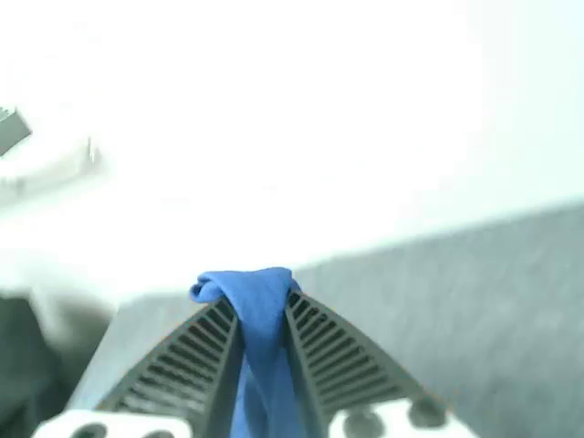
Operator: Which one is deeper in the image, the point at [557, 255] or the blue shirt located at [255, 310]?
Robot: the point at [557, 255]
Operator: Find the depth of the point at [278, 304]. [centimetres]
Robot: 12.5 cm
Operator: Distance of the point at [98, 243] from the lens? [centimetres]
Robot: 62.6 cm
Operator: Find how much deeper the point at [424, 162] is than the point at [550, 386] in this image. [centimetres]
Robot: 13.2 cm
